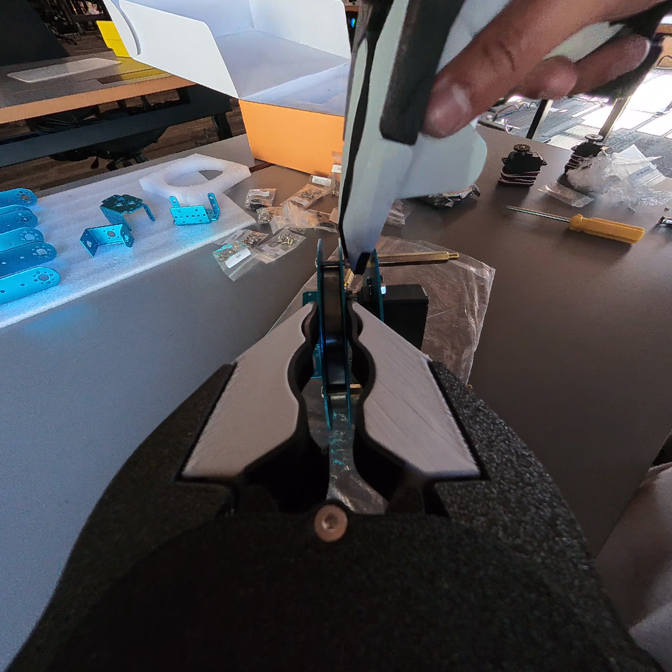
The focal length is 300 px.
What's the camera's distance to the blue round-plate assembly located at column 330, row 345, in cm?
14.1

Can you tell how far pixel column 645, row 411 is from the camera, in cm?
21.7

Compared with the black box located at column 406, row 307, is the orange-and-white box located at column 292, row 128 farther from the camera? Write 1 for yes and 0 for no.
1

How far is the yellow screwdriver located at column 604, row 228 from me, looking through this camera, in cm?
33.8

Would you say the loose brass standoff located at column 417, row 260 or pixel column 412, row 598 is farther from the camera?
loose brass standoff located at column 417, row 260

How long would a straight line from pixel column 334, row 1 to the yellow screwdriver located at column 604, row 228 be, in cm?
65.6

